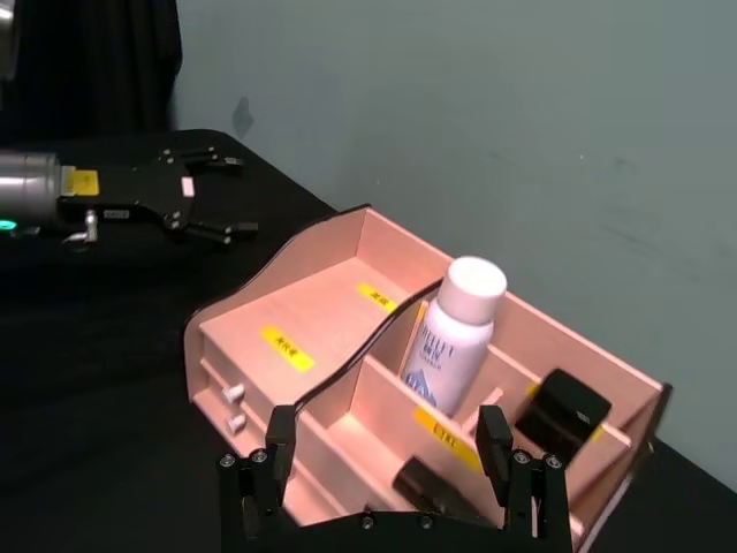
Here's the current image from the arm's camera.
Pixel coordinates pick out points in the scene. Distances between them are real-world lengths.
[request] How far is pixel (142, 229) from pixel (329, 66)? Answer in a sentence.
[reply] The vector from pixel (142, 229) to pixel (329, 66) has a length of 0.330 m.
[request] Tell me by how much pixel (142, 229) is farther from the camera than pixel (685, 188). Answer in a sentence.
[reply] In this image, pixel (142, 229) is behind pixel (685, 188) by roughly 0.172 m.
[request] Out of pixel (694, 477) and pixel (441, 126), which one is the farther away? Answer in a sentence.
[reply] Comparing how far pixel (694, 477) and pixel (441, 126) are from the camera, the farther is pixel (441, 126).
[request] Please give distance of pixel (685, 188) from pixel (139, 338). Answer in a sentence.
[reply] Going straight from pixel (685, 188) to pixel (139, 338) covers 0.497 m.
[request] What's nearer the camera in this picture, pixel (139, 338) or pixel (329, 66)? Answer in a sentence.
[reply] When pixel (139, 338) and pixel (329, 66) are compared by distance to the camera, the closer is pixel (139, 338).
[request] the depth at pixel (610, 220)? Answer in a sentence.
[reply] From the lens, pixel (610, 220) is about 0.428 m away.
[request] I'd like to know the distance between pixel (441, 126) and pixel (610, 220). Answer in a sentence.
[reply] Pixel (441, 126) and pixel (610, 220) are 0.214 m apart.
